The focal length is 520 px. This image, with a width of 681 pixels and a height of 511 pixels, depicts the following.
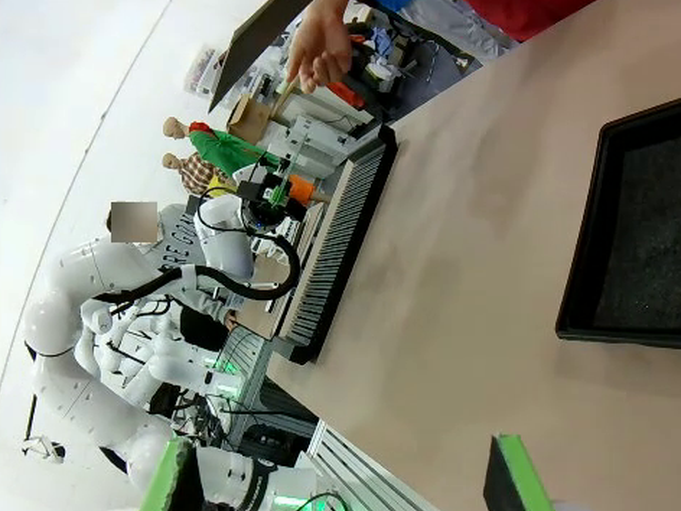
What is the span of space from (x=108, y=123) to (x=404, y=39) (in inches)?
121.96

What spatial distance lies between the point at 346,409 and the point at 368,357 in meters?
0.08

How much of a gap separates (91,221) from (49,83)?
1.60m

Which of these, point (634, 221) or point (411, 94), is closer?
point (634, 221)

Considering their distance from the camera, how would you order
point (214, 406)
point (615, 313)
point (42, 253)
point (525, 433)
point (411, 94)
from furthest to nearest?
point (42, 253), point (411, 94), point (214, 406), point (525, 433), point (615, 313)

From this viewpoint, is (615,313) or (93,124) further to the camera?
(93,124)

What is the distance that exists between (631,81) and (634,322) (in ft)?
0.83

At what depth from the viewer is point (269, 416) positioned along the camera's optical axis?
200.4 cm

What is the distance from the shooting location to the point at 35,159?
470.8 cm

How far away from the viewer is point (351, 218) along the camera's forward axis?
995mm

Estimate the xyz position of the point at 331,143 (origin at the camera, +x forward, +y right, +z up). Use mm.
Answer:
(5297, -93, 1161)

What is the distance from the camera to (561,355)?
385mm

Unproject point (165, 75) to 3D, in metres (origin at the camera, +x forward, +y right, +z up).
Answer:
(5.122, -1.849, 1.951)

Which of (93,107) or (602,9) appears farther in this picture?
(93,107)

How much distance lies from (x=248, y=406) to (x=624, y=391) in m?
1.89

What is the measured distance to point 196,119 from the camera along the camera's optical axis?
5.33 metres

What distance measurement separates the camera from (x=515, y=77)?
65.6 cm

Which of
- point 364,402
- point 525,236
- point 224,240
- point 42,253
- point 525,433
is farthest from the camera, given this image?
point 42,253

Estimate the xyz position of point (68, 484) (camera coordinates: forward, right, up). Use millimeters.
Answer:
(4255, -2684, -2201)

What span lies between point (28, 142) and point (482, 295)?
5504 mm

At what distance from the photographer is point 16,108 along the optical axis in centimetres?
459.2

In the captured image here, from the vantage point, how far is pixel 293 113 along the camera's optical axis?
16.515 ft

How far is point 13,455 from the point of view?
423.5 cm
